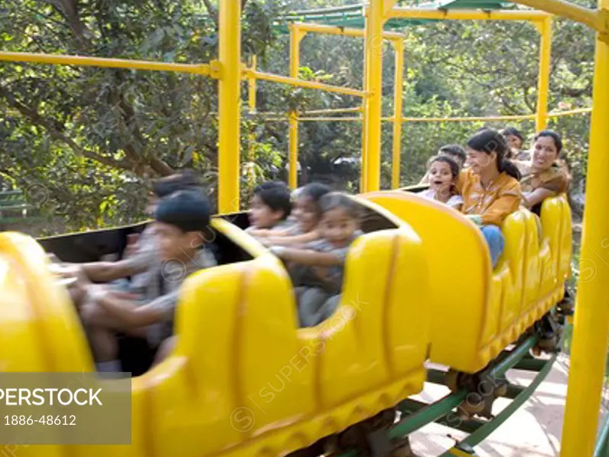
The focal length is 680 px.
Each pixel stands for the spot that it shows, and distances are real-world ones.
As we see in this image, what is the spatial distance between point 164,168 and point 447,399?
264cm

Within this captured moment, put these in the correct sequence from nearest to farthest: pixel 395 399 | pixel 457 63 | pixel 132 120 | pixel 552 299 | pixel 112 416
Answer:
pixel 112 416 → pixel 395 399 → pixel 552 299 → pixel 132 120 → pixel 457 63

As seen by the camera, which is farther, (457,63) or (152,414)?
(457,63)

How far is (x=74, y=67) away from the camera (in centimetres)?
444

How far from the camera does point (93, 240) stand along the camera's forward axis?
76.9 inches

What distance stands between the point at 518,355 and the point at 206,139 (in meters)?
2.33

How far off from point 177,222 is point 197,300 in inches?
12.5

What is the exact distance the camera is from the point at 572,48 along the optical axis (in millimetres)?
10400

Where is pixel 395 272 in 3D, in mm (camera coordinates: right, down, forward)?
(257, 126, 1930)

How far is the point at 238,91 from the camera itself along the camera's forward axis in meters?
2.64

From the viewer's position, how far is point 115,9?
4073 millimetres

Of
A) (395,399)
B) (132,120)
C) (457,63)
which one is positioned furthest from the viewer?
(457,63)

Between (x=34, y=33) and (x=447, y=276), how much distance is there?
3371mm

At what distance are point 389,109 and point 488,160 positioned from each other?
13.4m

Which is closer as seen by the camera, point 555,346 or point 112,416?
point 112,416

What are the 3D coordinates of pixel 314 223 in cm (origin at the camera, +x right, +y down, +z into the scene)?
(3, -2, 210)

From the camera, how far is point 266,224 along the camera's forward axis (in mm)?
2255

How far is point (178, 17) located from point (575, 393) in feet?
11.3

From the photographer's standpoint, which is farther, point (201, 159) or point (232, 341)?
point (201, 159)

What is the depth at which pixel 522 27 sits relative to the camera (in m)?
10.7

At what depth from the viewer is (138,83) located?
157 inches

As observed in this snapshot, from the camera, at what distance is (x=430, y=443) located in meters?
3.77

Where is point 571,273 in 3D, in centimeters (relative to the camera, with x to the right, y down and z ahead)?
(188, 32, 479)
